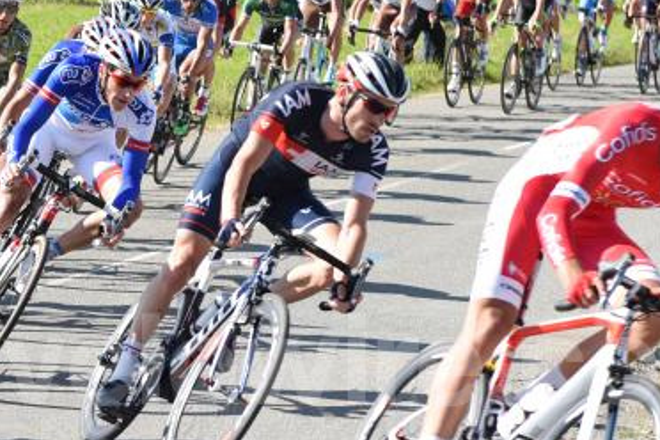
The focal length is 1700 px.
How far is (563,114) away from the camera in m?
25.0

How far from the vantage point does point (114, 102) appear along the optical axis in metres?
9.70

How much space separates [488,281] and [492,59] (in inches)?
1093

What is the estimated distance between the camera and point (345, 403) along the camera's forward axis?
9463mm

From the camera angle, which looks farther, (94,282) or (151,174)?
(151,174)

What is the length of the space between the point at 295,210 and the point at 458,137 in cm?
1352

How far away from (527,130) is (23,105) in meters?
12.1

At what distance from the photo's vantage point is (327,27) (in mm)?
21138

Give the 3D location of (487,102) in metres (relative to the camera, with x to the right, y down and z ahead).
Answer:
(2.46, -1.85, 26.64)

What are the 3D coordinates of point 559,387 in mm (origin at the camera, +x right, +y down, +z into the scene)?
(879, 641, 6538)

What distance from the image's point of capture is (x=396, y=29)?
75.1ft

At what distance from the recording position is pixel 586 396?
6.19 metres

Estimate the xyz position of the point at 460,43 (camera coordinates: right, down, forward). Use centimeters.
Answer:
(197, -267, 2572)

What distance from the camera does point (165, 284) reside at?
8.22m

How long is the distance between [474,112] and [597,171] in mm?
18710

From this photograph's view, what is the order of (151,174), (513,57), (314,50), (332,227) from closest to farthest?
(332,227) → (151,174) → (314,50) → (513,57)

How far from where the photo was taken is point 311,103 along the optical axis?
828 cm

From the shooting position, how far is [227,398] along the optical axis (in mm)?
7781

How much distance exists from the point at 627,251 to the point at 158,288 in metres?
2.36

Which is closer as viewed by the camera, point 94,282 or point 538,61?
point 94,282

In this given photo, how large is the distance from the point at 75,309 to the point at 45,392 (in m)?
2.24

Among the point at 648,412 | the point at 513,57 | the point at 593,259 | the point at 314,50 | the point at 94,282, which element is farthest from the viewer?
the point at 513,57

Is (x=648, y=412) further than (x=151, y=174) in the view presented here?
No
